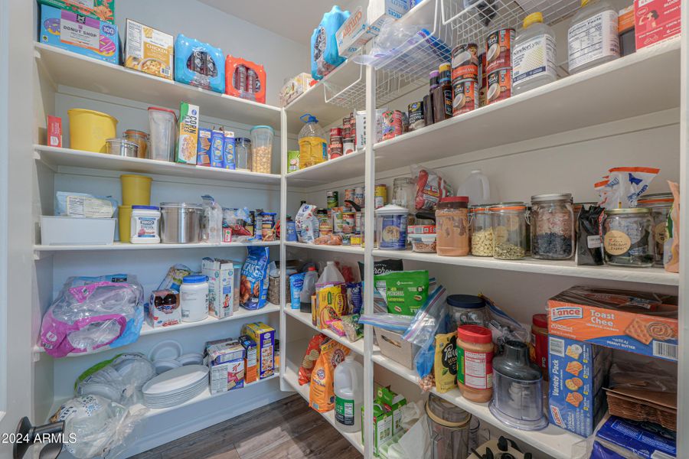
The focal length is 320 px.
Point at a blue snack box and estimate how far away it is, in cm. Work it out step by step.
Location: (577, 384)
Endpoints: (576, 340), (579, 434)
Span in the image = sqrt((579 - 576)**2 + (434 - 340)**2) = 94 px
True span ~ 22.3 cm
Distance from the camera = focal length * true span / span in the image = 320 * 22.3 / 94 = 75.9 cm
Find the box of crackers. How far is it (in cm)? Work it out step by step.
Location: (617, 320)
Endpoints: (548, 309), (677, 329)
Span in the image = sqrt((677 - 548)**2 + (329 - 309)**2) = 131 px
True span ~ 28.9 cm
Distance from the camera = focal length * true span / span in the image = 320 * 28.9 / 131 = 70.6 cm
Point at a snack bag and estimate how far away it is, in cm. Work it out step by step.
Location: (672, 233)
Endpoints: (671, 271), (675, 183)
Span in the image = sqrt((675 - 671)**2 + (271 - 183)**2) = 88 px
True span ~ 17.1 cm
Distance from the camera = focal length * true span / span in the image = 320 * 17.1 / 88 = 62.2 cm
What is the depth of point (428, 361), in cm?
97.0
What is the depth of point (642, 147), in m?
0.825
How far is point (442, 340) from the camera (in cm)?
95.1
